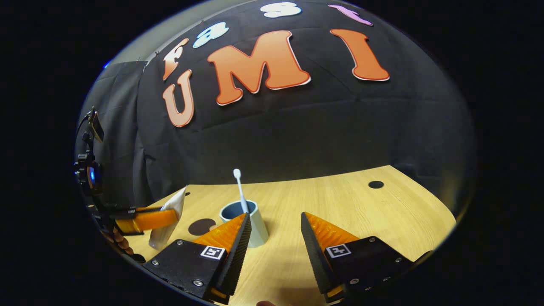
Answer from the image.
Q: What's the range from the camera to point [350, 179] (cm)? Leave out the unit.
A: 41.5
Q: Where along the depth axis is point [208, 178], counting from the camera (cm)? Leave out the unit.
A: 68.6
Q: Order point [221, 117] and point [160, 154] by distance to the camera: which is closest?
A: point [221, 117]
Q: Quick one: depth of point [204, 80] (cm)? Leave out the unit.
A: 44.5
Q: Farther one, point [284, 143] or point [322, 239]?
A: point [284, 143]
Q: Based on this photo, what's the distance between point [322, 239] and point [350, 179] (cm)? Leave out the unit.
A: 40.6
